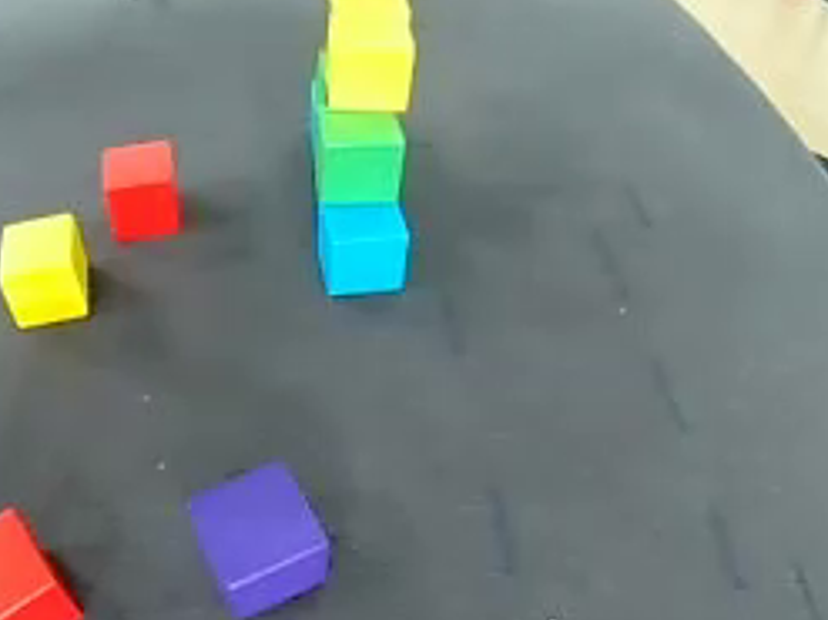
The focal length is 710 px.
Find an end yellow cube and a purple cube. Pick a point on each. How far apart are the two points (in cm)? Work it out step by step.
End yellow cube: at (373, 48), depth ≈ 23.3 cm
Purple cube: at (259, 534), depth ≈ 18.8 cm
Offset in the image plane ≈ 16.8 cm
Depth offset = 23.3 - 18.8 = 4.5 cm
Straight-line distance = √(offset in the image plane² + depth offset²) = √(16.8² + 4.5²) = 17.4 cm
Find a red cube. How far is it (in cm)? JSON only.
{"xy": [8, 594], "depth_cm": 17.1}
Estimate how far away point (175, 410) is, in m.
0.243
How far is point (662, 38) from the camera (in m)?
0.469
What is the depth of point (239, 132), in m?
0.341
